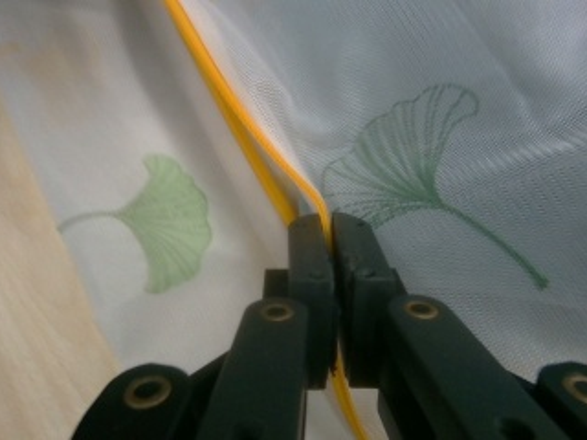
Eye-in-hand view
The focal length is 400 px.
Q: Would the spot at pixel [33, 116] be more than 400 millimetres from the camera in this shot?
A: No.
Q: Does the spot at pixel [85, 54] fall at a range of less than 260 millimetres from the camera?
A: Yes.
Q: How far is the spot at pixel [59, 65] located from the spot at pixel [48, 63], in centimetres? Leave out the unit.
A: 0.5
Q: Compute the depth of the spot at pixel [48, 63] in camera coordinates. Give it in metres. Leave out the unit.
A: 0.172
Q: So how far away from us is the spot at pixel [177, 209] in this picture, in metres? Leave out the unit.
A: 0.161
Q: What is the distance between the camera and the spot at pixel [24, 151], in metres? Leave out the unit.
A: 0.164
